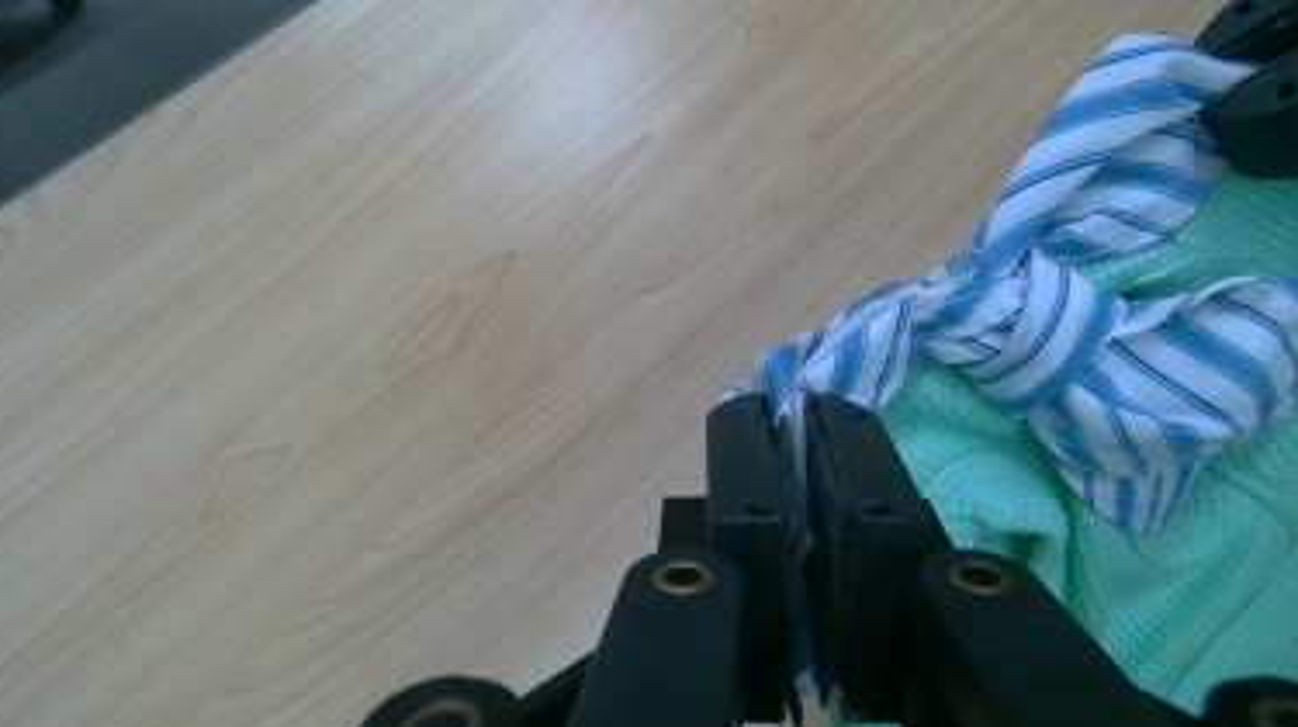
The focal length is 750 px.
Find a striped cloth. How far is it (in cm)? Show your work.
Location: (1143, 382)
Edge pixels: (983, 224), (1200, 466)
Size in the image = sqrt((1200 - 983)^2 + (466 - 224)^2) = 325 px
Actual size ≈ 4.8 cm
Distance from the camera = focal length * actual size / size in the image = 750 * 4.8 / 325 = 11.1 cm
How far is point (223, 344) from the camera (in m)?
0.261
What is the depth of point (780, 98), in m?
0.293
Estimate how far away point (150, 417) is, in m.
0.250
